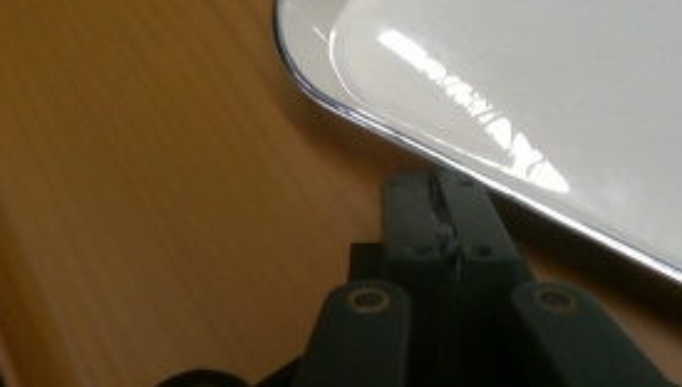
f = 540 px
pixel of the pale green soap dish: not in this picture
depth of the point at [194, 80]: 15 centimetres
